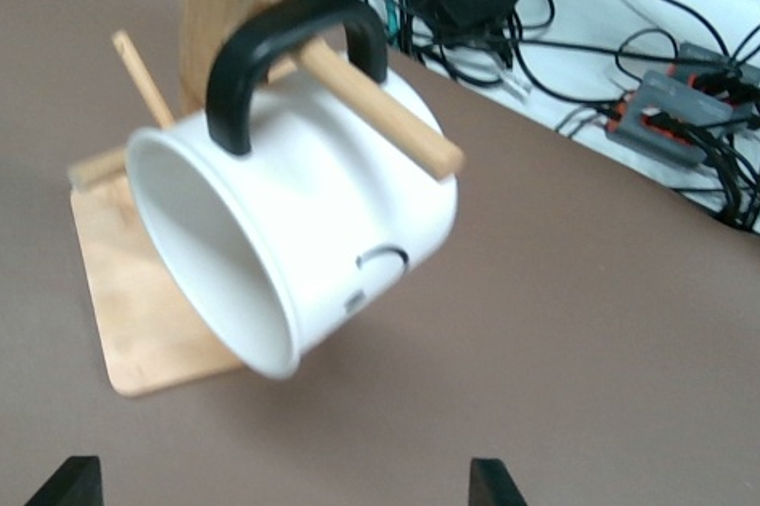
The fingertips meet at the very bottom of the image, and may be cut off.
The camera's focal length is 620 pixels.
Q1. How much do I need to move up or down, in my own frame, to center the gripper on the cup? Use cm. Count down as positive.
A1. -7.4

Q2. How far in the gripper's pointing direction does the cup lie beyond the fingertips? Use cm.
A2. 2.7

